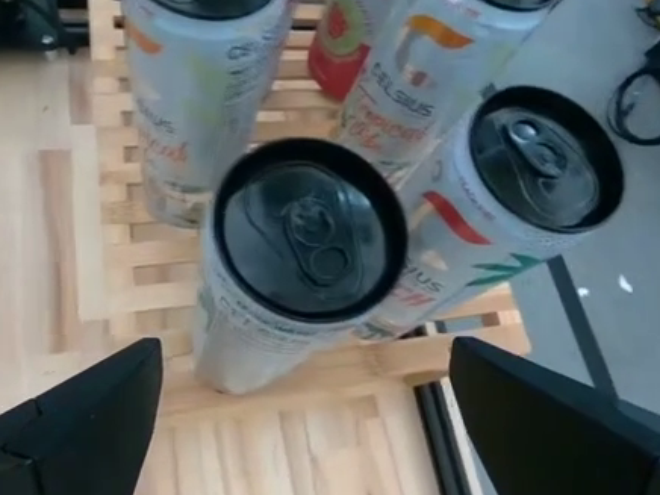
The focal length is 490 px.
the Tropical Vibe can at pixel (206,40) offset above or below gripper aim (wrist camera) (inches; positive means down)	-2.8
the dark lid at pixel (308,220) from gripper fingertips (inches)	1.5
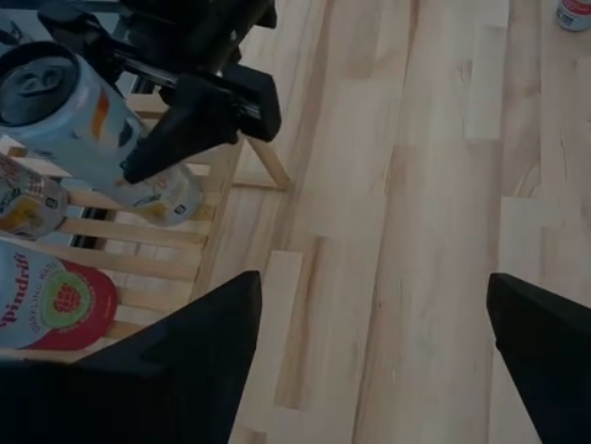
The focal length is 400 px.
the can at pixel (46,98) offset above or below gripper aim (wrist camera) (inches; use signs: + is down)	-1.9
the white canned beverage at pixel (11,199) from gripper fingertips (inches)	13.3
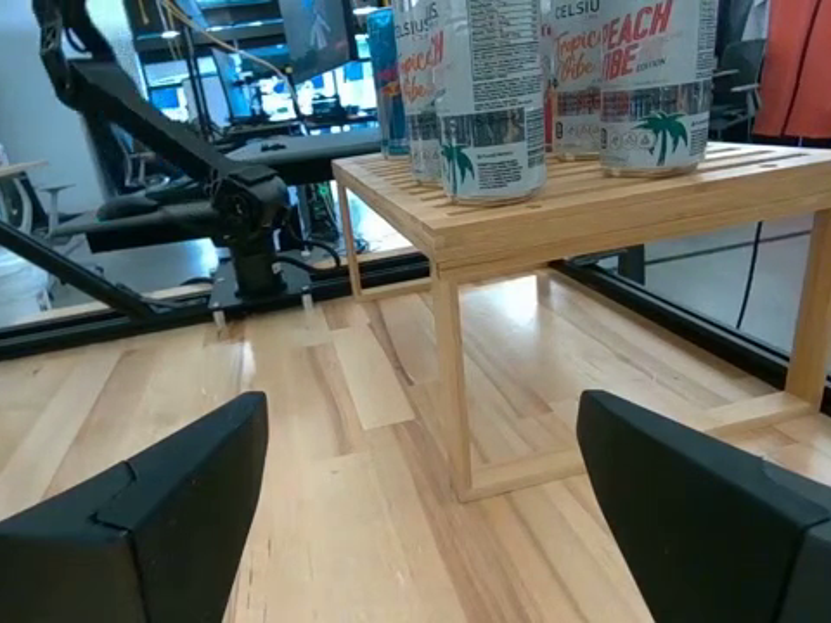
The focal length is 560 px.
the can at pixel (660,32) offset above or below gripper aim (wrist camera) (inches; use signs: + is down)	-3.6
